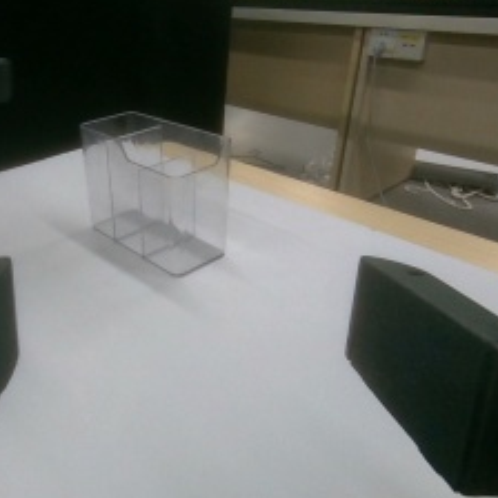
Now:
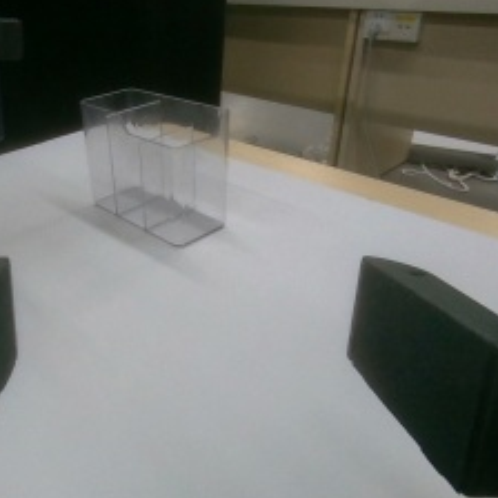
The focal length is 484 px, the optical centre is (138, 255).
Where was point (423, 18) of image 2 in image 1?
[427, 38]
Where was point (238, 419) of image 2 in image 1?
[234, 468]
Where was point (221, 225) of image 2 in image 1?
[221, 254]
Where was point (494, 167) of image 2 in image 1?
[497, 186]
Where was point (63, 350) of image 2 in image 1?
[54, 386]
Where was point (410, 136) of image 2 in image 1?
[413, 154]
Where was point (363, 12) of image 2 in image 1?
[368, 30]
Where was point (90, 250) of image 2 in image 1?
[86, 276]
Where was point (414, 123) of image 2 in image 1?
[418, 141]
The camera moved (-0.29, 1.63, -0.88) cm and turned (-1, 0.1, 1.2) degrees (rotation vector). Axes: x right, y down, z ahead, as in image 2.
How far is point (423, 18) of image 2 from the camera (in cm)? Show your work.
Match in image 1: (427, 38)
Lens distortion: small
Without the rotation = (427, 38) rotated by (1, -0.1, -1.2) degrees = (423, 22)
Disparity in y = 22 - 18 = 4 px, too small to triangulate
Depth: about 148.0 cm
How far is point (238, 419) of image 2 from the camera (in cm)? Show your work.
Match in image 1: (234, 468)
Lens distortion: small
Without the rotation = (234, 468) rotated by (1, -0.1, -1.2) degrees = (237, 456)
Disparity in y = 456 - 419 = 37 px
Pixels from centre = 456 - 255 = 201 px
Depth = (focal length * move down - pixels from centre * move ahead) / disparity = (484 * 1.63 - 201 * (-0.88)) / 37 = (788.92 - (-176.88)) / 37 = 965.8 / 37 = 26.1 cm
